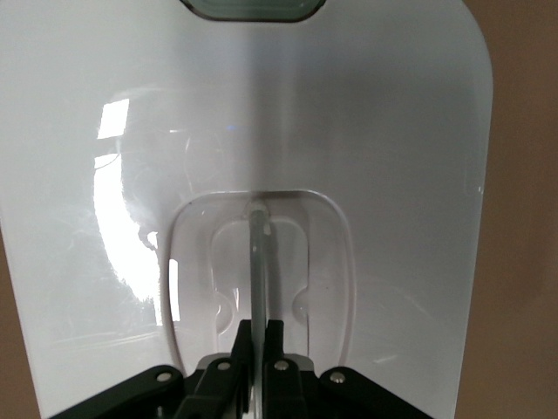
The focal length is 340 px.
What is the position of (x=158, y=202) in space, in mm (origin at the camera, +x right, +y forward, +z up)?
(-72, 197, 6)

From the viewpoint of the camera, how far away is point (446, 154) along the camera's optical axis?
214 mm

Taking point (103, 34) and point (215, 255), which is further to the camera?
point (215, 255)

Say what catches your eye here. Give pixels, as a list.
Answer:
- clear handle [258,262]

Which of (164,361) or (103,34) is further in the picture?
(164,361)

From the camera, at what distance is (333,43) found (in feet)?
0.61

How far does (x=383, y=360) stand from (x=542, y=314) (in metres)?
0.23

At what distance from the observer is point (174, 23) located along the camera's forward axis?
0.17 meters

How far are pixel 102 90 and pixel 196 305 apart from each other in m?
0.13

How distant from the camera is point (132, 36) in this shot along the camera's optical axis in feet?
0.56

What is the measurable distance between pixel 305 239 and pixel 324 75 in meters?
0.10

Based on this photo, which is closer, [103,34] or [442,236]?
[103,34]

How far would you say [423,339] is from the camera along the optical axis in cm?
24.1

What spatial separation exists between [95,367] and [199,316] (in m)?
0.07

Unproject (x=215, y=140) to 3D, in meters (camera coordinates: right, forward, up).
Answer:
(-0.038, 0.193, 0.042)

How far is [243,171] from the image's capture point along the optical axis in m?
0.20

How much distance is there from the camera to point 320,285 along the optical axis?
0.732 feet

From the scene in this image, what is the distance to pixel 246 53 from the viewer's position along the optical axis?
18.1 cm
